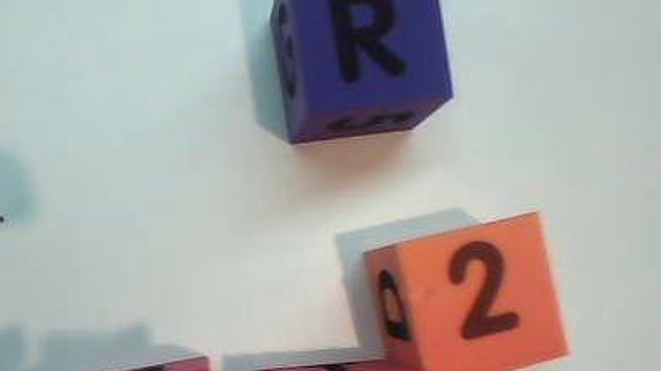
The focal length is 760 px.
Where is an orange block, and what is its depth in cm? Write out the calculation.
Pixel: (466, 303)
Edge pixels: (381, 323), (553, 284)
Size in pixels = sqrt((553 - 381)^2 + (323 - 284)^2) = 176 px
Physical size ≈ 6.3 cm
Depth = focal length * physical size / size in pixels = 760 * 6.3 / 176 = 27.2 cm
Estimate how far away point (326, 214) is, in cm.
29.3
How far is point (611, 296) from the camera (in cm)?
31.5
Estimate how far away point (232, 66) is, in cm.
28.9
